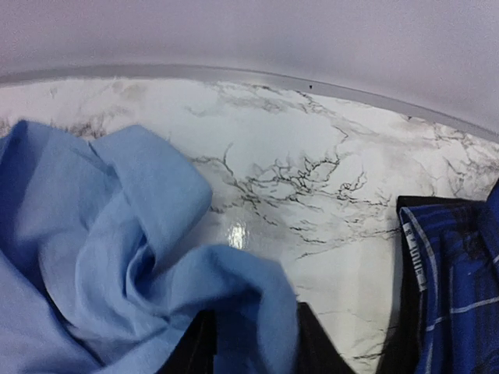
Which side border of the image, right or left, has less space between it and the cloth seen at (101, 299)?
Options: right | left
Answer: left
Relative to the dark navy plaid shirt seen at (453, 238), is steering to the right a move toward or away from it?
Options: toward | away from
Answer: toward
